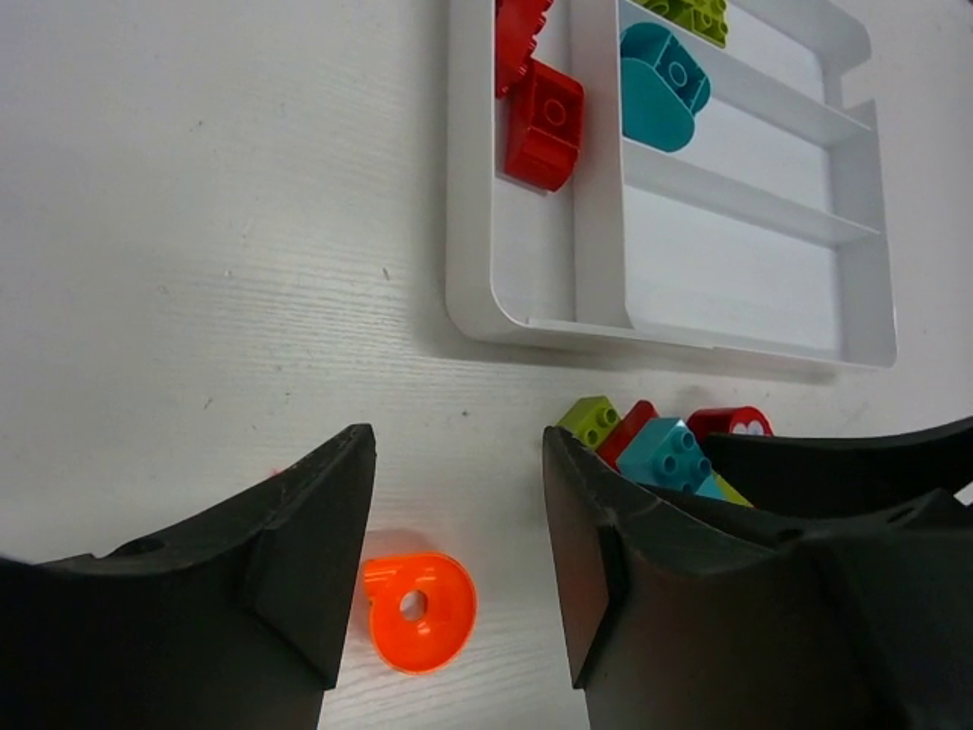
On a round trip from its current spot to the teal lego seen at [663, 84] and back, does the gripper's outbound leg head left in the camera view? no
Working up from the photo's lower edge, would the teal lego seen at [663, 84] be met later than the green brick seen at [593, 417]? yes
